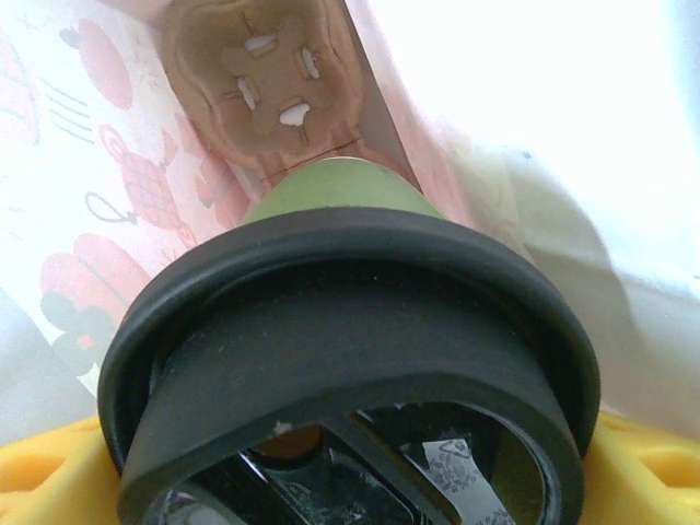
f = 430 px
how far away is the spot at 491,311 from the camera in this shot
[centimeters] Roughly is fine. ~7 centimeters
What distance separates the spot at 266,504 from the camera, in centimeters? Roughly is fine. ~8 centimeters
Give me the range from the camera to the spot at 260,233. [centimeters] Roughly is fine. ~6 centimeters
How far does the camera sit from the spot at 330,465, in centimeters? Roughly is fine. ~8 centimeters
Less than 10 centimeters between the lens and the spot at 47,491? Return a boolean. true
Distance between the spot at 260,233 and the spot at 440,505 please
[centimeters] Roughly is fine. ~6 centimeters
